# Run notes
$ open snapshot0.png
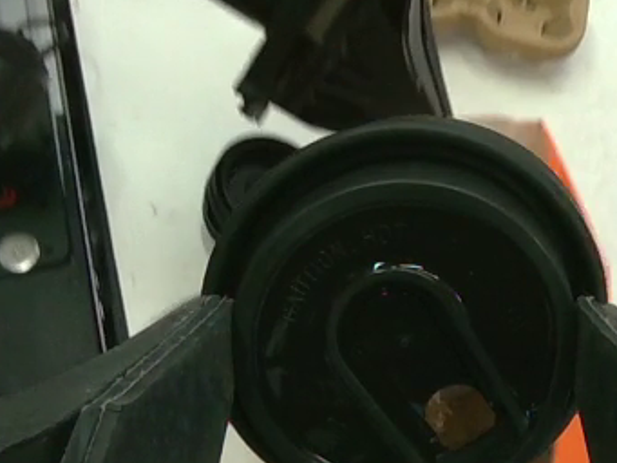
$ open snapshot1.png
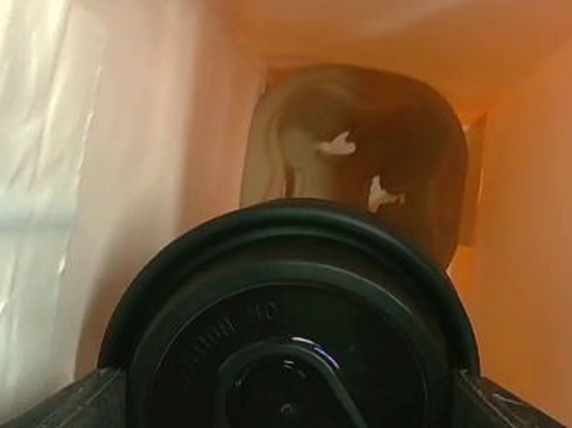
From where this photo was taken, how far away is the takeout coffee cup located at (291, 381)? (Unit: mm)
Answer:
About 138 mm
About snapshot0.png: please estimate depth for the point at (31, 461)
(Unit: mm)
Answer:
About 74 mm
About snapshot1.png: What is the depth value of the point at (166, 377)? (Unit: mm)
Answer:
About 137 mm
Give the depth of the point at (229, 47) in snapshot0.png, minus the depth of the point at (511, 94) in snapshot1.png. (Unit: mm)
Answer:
403 mm
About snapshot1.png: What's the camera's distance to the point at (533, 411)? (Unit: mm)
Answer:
About 111 mm
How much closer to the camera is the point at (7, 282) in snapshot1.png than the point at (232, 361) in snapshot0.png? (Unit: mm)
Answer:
24 mm
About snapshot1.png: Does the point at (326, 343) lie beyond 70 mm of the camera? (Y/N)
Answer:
Y
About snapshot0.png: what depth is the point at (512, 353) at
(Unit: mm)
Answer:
About 138 mm
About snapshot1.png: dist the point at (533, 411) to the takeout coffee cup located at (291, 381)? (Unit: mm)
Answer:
About 49 mm
